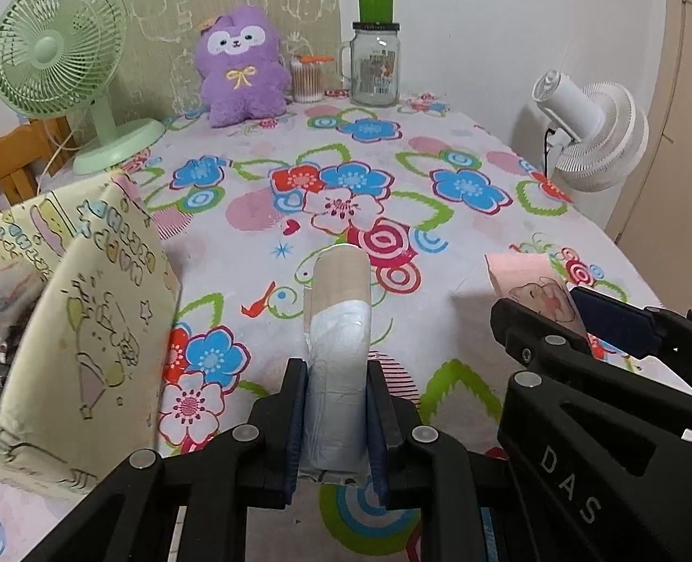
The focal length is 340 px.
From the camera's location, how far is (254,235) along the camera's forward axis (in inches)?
10.09

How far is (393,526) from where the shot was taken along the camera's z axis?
0.390 feet

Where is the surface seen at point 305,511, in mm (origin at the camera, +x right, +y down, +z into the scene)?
(-17, 102, 124)

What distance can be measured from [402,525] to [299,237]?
20.3cm

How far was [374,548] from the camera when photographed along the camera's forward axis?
11.2 centimetres

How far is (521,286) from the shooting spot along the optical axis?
141mm

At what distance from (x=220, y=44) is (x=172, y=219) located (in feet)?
1.068

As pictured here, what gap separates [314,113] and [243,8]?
249mm

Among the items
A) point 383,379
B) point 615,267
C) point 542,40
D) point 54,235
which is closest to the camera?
point 383,379

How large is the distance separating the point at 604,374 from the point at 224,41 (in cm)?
56.6

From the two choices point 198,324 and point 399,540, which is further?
point 198,324

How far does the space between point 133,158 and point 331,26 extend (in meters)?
0.412

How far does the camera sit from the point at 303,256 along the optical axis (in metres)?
0.239

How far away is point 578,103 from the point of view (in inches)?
19.66

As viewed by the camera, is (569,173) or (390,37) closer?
(390,37)

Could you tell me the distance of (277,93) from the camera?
44.0cm

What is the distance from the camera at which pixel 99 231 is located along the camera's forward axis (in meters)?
0.118

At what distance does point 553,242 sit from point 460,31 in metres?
0.554

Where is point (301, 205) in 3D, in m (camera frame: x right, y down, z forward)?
(-0.038, -0.064, 0.283)

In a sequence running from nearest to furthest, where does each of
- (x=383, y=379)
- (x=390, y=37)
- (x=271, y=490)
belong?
(x=271, y=490), (x=383, y=379), (x=390, y=37)

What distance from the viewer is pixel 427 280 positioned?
22.1 cm

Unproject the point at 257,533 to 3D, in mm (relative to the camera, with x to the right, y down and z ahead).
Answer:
(-37, 112, 115)
